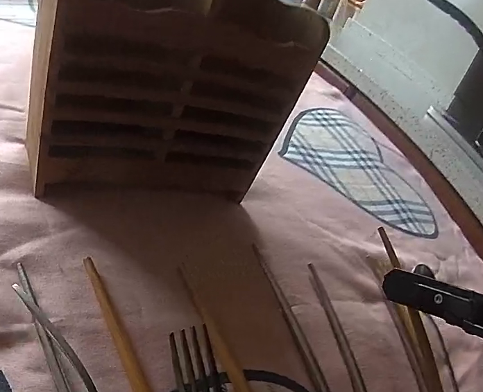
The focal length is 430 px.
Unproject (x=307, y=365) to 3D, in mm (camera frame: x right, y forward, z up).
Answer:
(38, 210, -84)

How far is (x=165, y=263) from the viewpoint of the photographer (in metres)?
0.22

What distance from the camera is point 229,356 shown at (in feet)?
0.61

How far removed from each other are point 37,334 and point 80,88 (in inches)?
4.63

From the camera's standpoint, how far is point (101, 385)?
0.15m

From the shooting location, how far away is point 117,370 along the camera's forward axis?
15.9cm

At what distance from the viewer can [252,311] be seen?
22.0cm

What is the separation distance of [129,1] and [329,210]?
21.8 cm

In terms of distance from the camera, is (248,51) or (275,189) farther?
(275,189)

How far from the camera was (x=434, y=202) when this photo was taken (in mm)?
490

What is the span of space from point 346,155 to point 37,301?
0.36 metres

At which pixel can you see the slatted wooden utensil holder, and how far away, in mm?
(159, 116), 226 mm

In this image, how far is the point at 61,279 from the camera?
0.18m

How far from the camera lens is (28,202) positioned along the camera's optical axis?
0.692 ft

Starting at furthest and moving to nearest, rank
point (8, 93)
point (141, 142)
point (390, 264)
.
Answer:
1. point (390, 264)
2. point (8, 93)
3. point (141, 142)

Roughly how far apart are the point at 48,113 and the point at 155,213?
0.09 meters

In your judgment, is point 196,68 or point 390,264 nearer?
point 196,68

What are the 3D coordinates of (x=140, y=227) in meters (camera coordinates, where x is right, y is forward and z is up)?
(-0.056, 0.231, -0.017)
